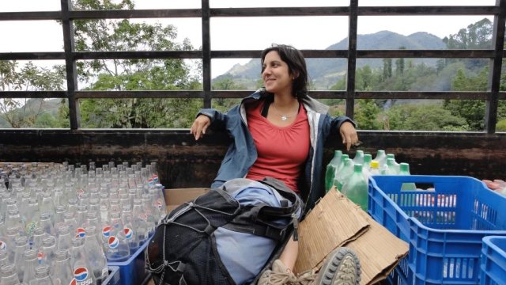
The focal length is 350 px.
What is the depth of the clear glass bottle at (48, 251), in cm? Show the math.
Edge pixels: (52, 235), (42, 264)
Real size: about 10.3 cm
Size in the image = sqrt((52 - 42)^2 + (264 - 235)^2) = 31 px
Distance = focal length * real size / size in the image = 350 * 10.3 / 31 = 116.3 cm
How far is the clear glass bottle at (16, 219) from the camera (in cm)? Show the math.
Edge pixels: (17, 209), (17, 232)
Real size: about 10.4 cm
Size in the image = 232 - 209 = 23 px
Distance = focal length * real size / size in the image = 350 * 10.4 / 23 = 158.3 cm
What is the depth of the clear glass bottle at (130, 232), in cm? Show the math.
Edge pixels: (126, 205), (133, 253)
Real size: about 23.2 cm
Size in the image = sqrt((133 - 126)^2 + (253 - 205)^2) = 49 px
Distance = focal length * real size / size in the image = 350 * 23.2 / 49 = 165.7 cm
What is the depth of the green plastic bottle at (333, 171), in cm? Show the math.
Edge pixels: (340, 150), (325, 191)
Real size: about 30.7 cm
Size in the image = sqrt((340 - 325)^2 + (191 - 150)^2) = 44 px
Distance = focal length * real size / size in the image = 350 * 30.7 / 44 = 244.2 cm
